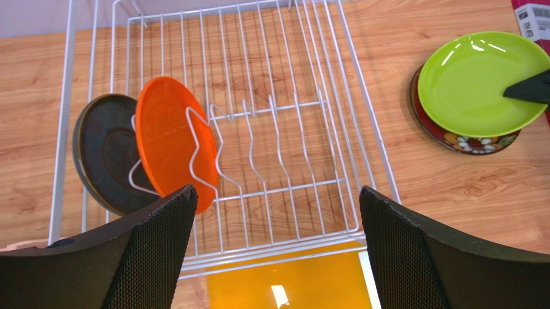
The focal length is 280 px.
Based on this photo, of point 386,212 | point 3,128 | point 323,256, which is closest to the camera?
point 386,212

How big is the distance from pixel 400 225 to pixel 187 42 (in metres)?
0.438

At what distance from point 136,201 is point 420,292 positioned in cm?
27.7

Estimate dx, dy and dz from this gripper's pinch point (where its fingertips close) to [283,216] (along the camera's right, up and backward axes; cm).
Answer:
(0.7, -5.7, -20.7)

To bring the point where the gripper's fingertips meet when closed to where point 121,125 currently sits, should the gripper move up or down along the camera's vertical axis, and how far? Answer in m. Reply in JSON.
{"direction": "up", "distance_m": 0.054}

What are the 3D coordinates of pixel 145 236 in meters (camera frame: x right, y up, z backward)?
(-0.044, -0.026, -0.092)

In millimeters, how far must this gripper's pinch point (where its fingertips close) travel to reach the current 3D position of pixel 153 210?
65

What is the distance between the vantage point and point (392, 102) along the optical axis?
0.409 metres

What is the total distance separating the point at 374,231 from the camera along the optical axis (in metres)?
0.124

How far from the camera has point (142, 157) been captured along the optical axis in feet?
0.753

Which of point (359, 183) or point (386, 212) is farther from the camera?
point (359, 183)

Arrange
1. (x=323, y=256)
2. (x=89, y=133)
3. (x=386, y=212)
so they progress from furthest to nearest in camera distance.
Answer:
(x=323, y=256) → (x=89, y=133) → (x=386, y=212)

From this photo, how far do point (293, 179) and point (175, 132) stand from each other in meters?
0.161

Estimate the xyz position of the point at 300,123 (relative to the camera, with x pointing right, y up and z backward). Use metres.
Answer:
(0.031, 0.048, -0.395)

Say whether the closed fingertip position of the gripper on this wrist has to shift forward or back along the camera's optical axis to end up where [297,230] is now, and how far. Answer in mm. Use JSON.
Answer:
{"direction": "forward", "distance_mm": 200}

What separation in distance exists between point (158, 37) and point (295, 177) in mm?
311

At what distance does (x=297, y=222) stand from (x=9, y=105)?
0.448 m

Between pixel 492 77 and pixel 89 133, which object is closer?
pixel 89 133

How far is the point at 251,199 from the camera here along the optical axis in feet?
1.194

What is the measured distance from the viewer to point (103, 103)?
0.926 feet

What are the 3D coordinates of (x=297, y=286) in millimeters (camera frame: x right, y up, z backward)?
(22, -152, -327)

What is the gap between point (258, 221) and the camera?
35.5cm

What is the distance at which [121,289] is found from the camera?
0.257 ft

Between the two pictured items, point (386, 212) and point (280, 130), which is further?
point (280, 130)

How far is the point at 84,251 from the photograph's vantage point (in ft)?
0.212

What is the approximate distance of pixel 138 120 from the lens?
0.234m

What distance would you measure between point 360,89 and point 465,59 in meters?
0.154
